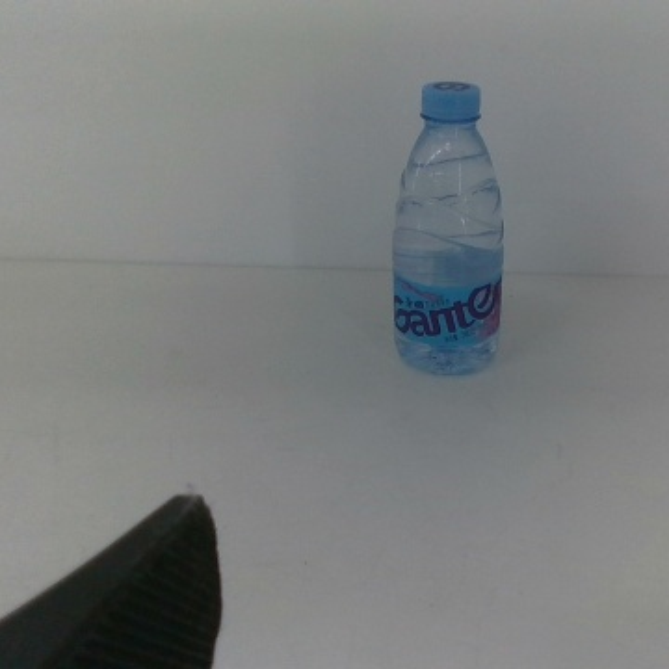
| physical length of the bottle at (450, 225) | 6.6 inches |
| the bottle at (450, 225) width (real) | 2.5 inches |
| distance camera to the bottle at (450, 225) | 18.7 inches |
